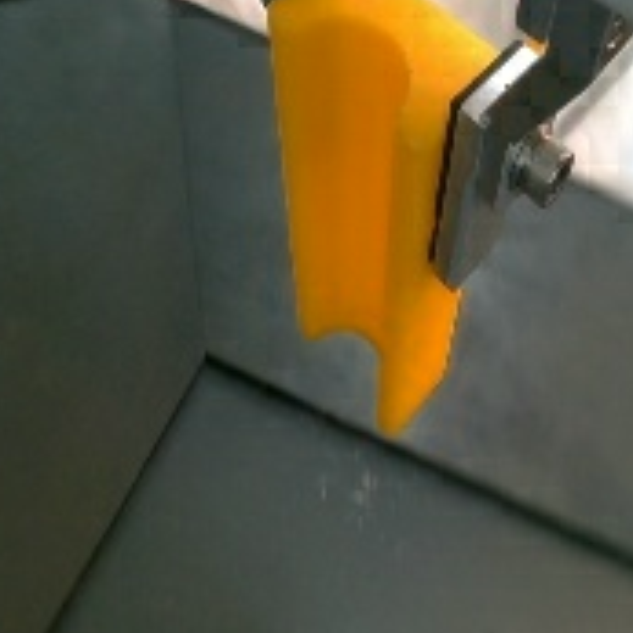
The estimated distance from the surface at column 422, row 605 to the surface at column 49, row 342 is 24.0 centimeters.
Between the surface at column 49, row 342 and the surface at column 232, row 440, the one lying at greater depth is the surface at column 232, row 440.
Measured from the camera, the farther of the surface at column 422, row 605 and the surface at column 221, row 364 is the surface at column 221, row 364.
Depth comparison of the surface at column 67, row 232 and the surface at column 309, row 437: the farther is the surface at column 309, row 437.
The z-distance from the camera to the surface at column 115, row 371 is 34.3 centimeters.
